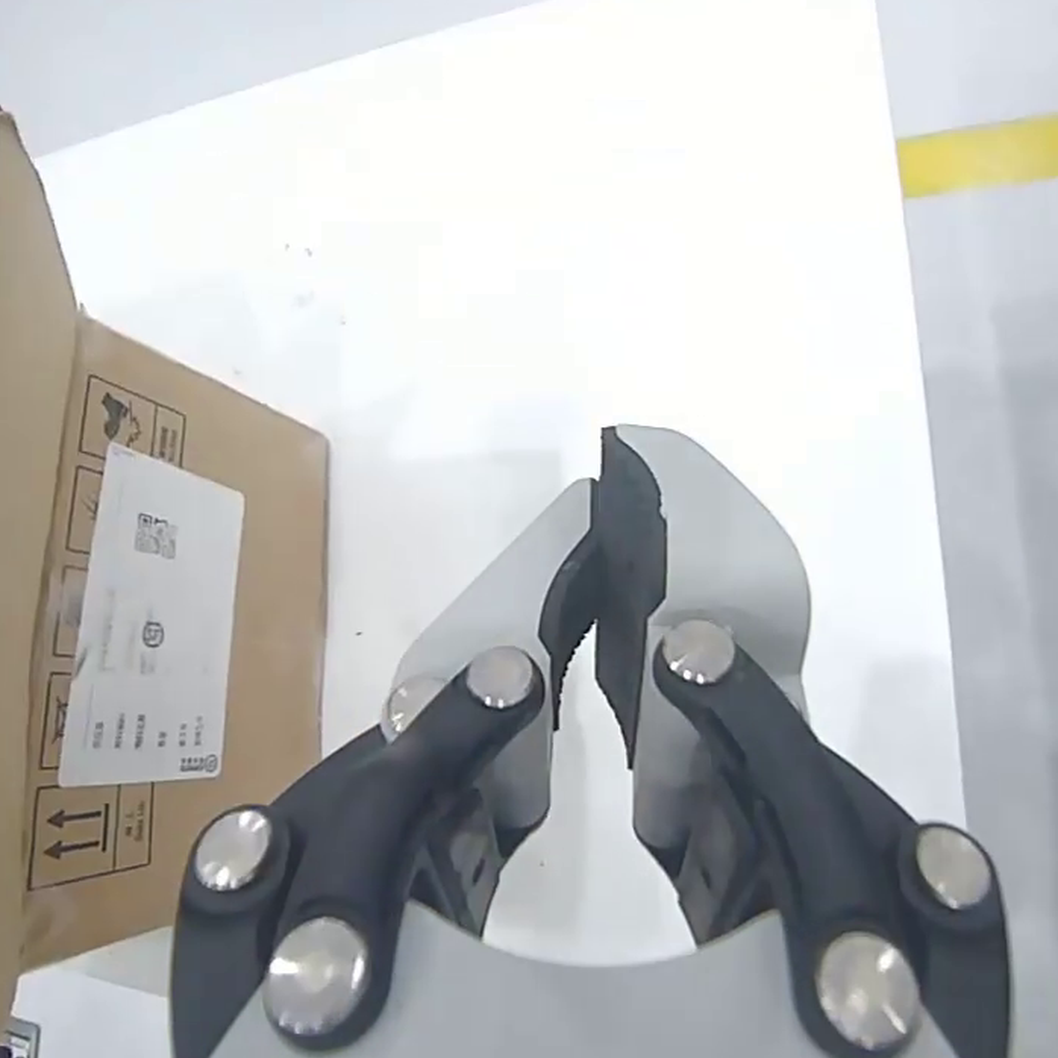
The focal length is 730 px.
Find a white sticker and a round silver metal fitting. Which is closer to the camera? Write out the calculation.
White sticker: pixel (155, 631), depth ≈ 29.4 cm
Round silver metal fitting: pixel (316, 976), depth ≈ 5.6 cm
Compare the depths: 5.6 < 29.4
Answer: round silver metal fitting
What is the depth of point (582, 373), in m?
0.389
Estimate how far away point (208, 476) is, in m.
0.332
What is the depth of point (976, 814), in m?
0.797
